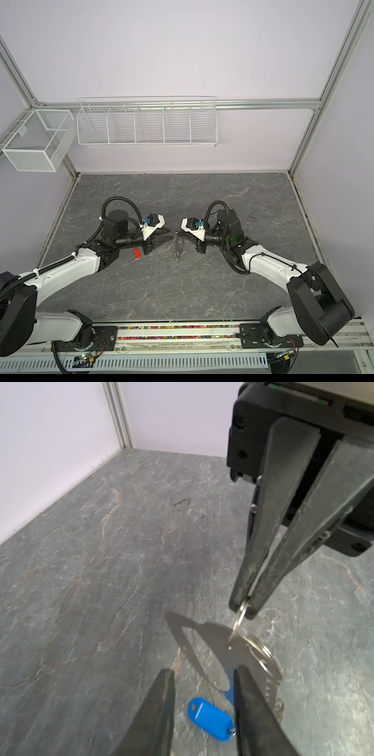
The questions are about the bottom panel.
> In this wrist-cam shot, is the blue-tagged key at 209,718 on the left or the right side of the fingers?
Right
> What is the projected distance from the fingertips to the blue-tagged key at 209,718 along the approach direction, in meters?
0.07m
